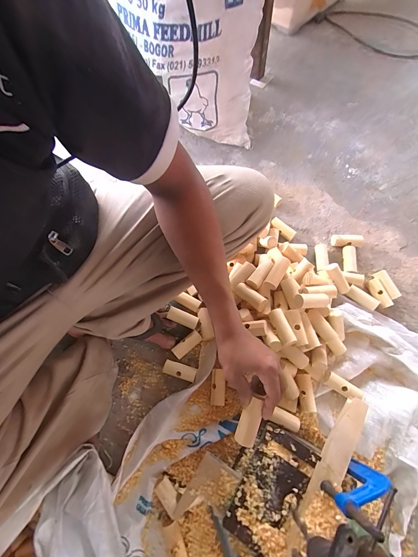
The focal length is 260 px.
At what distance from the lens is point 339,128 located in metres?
0.887

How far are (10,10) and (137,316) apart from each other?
46.3 centimetres

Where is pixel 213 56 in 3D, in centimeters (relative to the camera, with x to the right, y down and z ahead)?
(1.0, -53.1, 60.9)

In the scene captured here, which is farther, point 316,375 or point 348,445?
point 316,375

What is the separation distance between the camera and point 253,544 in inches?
14.68

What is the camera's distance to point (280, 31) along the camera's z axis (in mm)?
988

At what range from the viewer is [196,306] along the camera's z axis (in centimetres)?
63.1

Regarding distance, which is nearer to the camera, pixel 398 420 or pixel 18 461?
pixel 18 461

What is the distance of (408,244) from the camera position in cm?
70.7

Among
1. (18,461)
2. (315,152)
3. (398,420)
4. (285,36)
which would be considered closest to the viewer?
(18,461)

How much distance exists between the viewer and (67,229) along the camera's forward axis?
33.0cm

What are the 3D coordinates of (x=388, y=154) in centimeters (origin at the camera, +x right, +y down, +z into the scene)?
(58.9, -41.0, 84.1)

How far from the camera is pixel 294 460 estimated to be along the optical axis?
1.364ft

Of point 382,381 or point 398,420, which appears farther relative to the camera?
point 382,381

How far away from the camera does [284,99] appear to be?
2.981ft

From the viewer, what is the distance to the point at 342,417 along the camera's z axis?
422 mm

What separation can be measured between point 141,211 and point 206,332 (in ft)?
1.070

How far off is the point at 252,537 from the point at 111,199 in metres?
0.561

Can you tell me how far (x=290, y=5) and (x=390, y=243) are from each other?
3.129 feet

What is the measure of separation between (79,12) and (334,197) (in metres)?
0.772

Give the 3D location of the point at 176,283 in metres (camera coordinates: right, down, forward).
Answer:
(-0.064, 0.009, 0.506)

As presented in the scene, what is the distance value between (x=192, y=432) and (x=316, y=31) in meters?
1.577

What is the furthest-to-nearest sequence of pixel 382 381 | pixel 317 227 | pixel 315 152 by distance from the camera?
pixel 315 152, pixel 317 227, pixel 382 381
